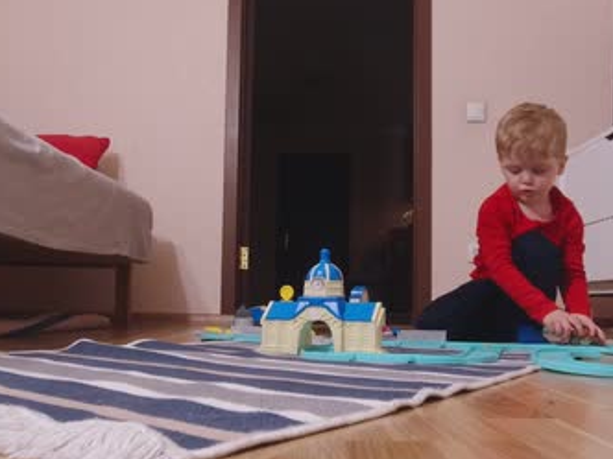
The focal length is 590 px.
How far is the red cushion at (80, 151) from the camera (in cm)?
221.9
